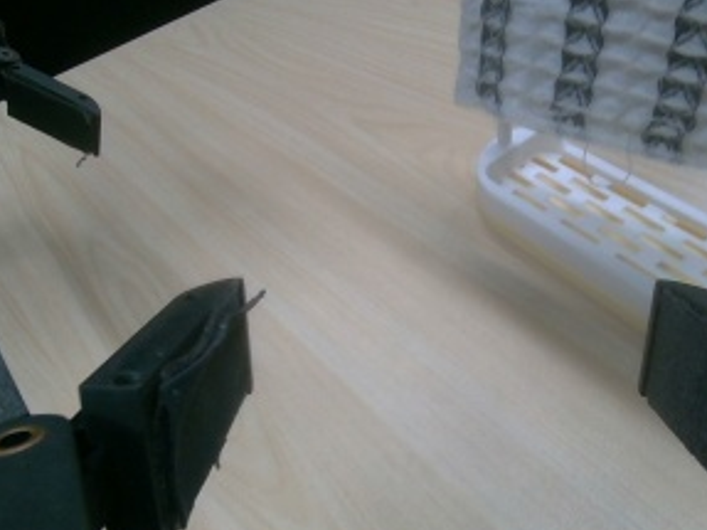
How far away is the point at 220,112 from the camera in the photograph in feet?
1.307

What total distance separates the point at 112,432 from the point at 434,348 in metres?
0.179

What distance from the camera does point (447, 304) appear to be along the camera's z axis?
246mm

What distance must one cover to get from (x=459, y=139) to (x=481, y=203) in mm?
73

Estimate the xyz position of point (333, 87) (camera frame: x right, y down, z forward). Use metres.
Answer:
(-0.013, -0.129, 0.393)

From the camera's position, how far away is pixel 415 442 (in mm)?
206

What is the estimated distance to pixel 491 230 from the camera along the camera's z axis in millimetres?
271

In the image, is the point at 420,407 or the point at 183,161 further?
the point at 183,161

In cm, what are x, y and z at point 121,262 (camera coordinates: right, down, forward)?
(-12.8, -0.1, 30.9)

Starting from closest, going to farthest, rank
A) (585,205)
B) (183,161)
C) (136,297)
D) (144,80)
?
(585,205) < (136,297) < (183,161) < (144,80)

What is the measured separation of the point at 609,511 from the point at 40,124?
0.893 feet

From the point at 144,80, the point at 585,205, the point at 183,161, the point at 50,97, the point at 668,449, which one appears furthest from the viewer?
the point at 144,80

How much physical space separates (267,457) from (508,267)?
0.138 meters

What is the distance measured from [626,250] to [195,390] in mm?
216

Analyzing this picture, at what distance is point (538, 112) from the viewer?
19.5 centimetres

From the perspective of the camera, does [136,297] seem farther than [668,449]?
Yes

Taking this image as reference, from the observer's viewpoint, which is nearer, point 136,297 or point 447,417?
point 447,417

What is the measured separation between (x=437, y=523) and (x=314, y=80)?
0.323 metres

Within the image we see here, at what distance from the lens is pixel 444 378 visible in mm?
221

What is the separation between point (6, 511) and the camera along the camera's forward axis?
5.3 cm

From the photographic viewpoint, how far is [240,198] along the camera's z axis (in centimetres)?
32.7

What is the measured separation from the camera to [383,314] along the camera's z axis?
9.81 inches

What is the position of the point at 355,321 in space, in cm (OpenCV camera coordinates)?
(0.2, 2.6, 24.9)
